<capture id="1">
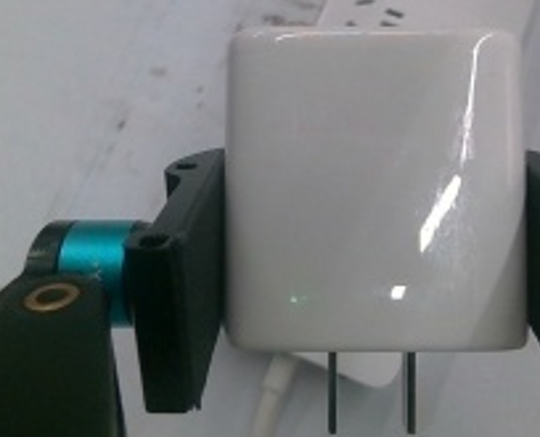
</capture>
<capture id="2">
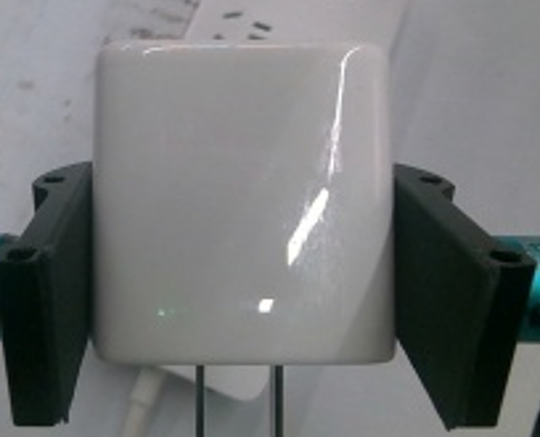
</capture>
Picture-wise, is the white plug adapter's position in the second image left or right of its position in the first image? left
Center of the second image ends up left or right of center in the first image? right
